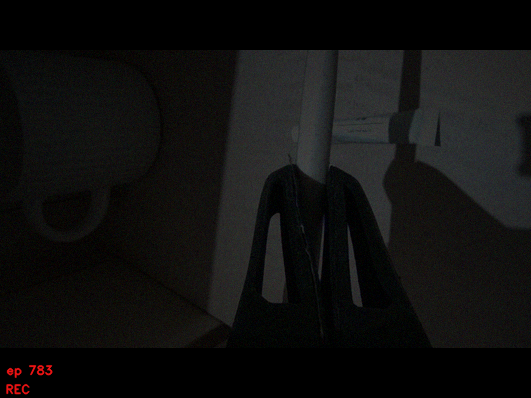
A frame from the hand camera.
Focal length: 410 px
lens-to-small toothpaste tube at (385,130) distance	20 centimetres
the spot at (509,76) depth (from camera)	17 centimetres
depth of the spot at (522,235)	17 centimetres
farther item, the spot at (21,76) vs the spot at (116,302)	the spot at (116,302)
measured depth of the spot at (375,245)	10 centimetres
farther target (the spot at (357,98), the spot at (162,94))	the spot at (162,94)
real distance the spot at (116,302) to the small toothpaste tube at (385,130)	22 centimetres
